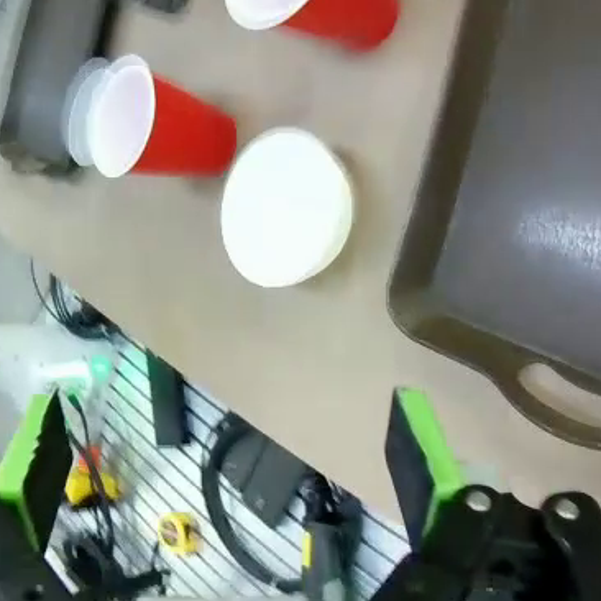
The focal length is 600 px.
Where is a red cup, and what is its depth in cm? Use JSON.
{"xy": [150, 128], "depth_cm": 46.5}
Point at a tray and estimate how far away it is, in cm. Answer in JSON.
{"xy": [565, 265], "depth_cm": 31.1}
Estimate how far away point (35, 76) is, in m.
0.890
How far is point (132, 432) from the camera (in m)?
0.868
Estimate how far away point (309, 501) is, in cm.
57.7
